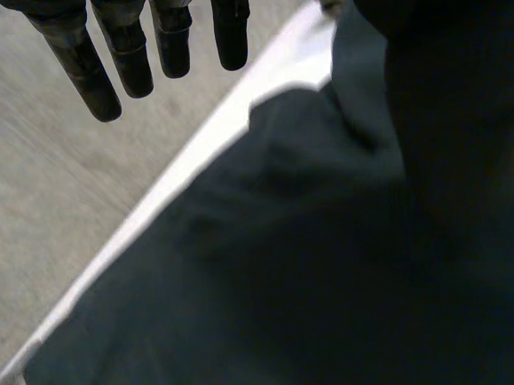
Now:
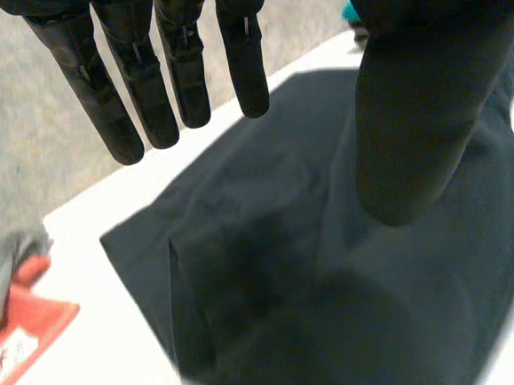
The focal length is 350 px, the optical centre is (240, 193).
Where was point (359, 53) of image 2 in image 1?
[333, 24]
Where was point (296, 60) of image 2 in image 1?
[261, 54]
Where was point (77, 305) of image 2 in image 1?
out of view
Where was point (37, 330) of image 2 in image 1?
out of view
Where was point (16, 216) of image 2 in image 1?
[9, 332]
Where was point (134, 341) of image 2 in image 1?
out of view
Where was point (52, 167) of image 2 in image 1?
[33, 262]
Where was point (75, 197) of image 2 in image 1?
[70, 286]
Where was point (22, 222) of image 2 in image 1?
[19, 336]
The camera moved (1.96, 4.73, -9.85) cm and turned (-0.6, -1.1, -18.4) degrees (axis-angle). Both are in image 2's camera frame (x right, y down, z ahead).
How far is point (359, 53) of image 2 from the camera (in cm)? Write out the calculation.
In image 1: (333, 24)
Lens distortion: small
Corrected for the turn = (333, 24) rotated by (0.6, 1.1, 18.4) degrees = (390, 58)
Disparity in x = 390 - 359 = 31 px
Pixels from centre = 390 - 240 = 150 px
Depth = (focal length · move right - pixels from centre · move ahead) / disparity = (350 · 1.96 - 150 · (-9.85)) / 31 = (686 - (-1477.5)) / 31 = 2163.5 / 31 = 69.8 cm
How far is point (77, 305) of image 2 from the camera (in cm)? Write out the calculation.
In image 1: out of view, so can't triangulate
Estimated depth ≈ 35.0 cm
